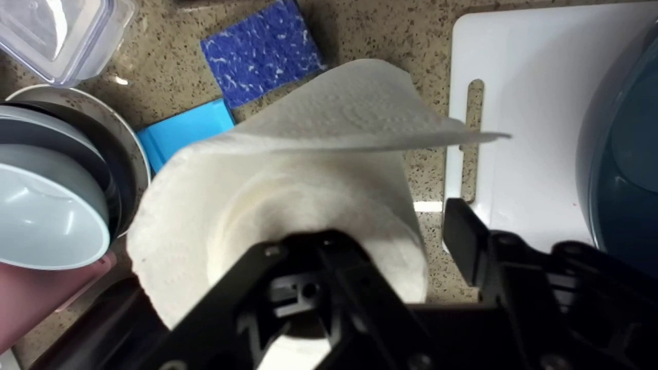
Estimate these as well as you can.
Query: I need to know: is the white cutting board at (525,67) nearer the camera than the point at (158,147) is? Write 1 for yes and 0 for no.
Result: 1
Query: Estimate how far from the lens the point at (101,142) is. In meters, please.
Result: It's roughly 0.359 meters from the lens.
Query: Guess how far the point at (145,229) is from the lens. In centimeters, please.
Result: The depth is 13.2 centimeters.
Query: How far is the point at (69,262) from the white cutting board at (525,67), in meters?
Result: Straight line: 0.482 meters.
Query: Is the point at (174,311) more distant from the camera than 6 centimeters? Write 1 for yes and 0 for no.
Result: 1
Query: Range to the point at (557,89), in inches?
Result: Estimated at 13.9 inches.
